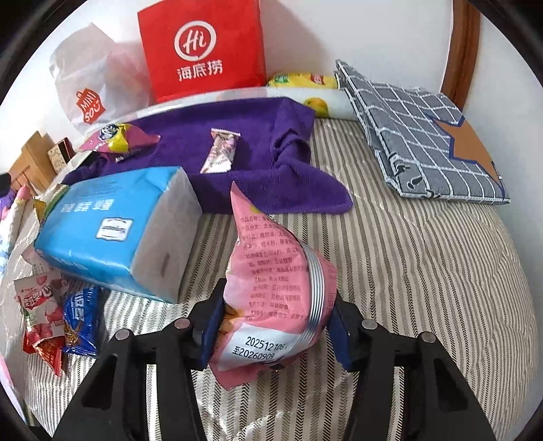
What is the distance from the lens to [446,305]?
11.3cm

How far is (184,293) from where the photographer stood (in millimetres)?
131

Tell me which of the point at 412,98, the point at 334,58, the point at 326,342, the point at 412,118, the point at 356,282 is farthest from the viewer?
the point at 334,58

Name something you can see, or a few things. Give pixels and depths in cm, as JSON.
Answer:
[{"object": "folded grey checked cloth", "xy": [424, 136], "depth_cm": 21.9}, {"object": "blue tissue pack", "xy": [115, 231], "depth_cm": 9.3}, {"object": "bar", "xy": [221, 153], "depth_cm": 18.7}, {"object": "pink snack bag", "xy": [272, 285], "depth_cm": 8.7}]

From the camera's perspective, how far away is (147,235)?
0.315 ft

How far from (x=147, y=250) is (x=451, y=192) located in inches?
10.70

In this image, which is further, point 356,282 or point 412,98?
point 412,98

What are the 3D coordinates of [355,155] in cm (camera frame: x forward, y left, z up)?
(23.2, -9.7, 9.2)

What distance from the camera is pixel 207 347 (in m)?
0.070

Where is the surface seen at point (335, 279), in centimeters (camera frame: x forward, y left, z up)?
(9.7, -2.8, -2.3)

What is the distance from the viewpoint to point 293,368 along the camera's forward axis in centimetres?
10.0

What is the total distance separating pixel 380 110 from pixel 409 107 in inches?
4.89

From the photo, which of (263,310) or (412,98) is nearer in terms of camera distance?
(263,310)

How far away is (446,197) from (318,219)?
0.493ft

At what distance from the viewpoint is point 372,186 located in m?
0.194

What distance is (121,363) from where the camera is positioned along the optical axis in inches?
1.78

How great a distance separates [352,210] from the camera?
0.174 m

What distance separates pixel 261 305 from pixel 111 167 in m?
0.327
